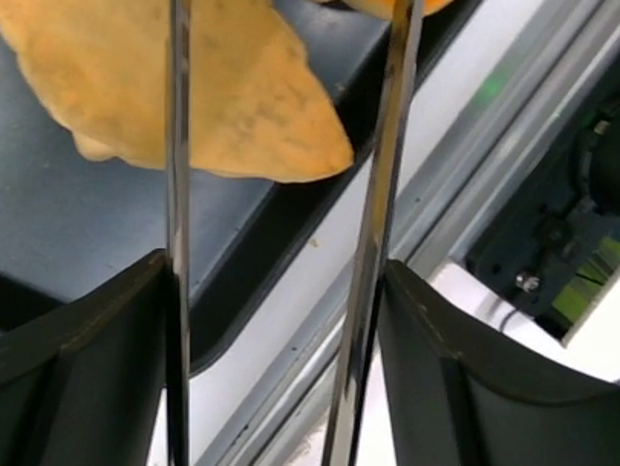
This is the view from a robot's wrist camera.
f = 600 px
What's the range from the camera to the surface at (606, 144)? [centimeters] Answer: Depth: 30.7 centimeters.
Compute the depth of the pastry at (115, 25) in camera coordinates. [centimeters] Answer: That's 17.1 centimeters.
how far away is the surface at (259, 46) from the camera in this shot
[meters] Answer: About 0.185 meters from the camera.
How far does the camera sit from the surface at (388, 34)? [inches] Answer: About 10.1 inches.
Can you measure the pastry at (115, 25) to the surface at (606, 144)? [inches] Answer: That's roughly 9.8 inches.
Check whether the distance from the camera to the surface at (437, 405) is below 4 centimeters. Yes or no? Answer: no
